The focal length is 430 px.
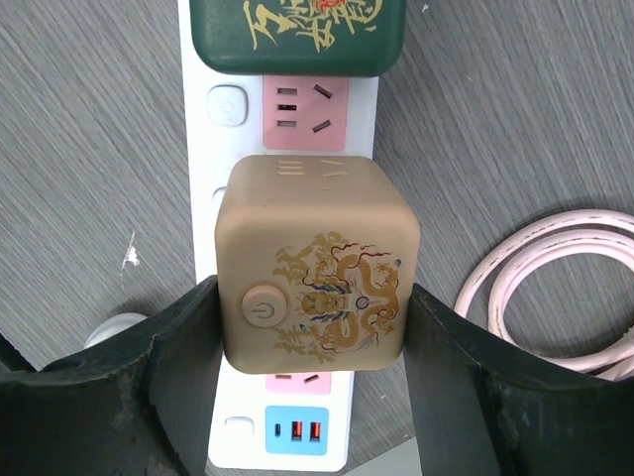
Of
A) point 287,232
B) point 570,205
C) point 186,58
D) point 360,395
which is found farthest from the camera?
point 360,395

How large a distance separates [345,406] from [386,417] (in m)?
0.05

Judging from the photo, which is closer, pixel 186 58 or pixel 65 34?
pixel 186 58

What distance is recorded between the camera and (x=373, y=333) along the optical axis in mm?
125

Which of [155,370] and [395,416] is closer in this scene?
[155,370]

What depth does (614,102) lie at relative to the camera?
195mm

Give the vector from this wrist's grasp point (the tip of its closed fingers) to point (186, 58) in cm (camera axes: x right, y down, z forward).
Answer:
(-5.1, -8.8, 1.9)

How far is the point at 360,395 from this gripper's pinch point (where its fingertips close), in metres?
0.14

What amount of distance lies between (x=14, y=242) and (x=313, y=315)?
19.6cm

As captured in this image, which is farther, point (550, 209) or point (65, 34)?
point (550, 209)

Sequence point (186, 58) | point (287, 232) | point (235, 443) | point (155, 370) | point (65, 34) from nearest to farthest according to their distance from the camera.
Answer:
point (155, 370) → point (287, 232) → point (186, 58) → point (65, 34) → point (235, 443)

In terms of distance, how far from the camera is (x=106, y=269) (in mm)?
234

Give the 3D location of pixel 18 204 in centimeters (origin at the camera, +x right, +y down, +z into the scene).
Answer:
(-15.5, -1.7, 22.3)

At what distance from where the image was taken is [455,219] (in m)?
0.22

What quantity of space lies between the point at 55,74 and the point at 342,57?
15.8 centimetres

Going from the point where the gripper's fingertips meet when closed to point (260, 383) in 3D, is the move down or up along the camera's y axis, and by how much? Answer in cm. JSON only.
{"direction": "down", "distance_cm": 5.7}

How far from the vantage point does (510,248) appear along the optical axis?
21.4cm

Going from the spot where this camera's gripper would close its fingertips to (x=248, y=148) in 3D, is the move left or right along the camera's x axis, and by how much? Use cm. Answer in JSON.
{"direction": "left", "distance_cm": 2.8}

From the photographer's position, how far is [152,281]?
0.24 m

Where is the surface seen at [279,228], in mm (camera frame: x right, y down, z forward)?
(-9, -2, 110)

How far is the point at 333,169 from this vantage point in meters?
0.14

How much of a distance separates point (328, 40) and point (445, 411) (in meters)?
0.09

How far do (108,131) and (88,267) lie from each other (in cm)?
7.6

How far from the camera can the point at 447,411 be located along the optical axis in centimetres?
9.2

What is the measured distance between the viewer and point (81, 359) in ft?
0.26

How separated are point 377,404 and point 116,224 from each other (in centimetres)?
18.3

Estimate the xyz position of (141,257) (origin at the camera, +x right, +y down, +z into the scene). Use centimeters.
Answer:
(-9.4, 1.0, 23.1)
